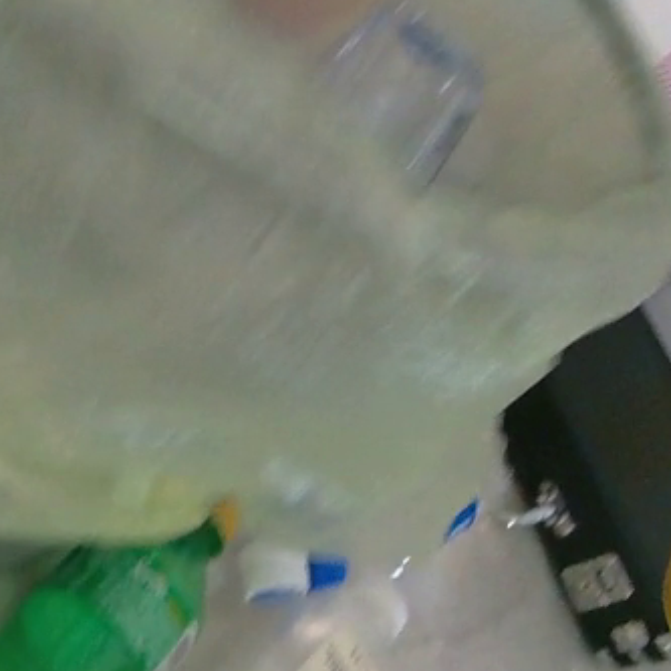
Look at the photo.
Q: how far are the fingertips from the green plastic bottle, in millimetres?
about 216 millimeters
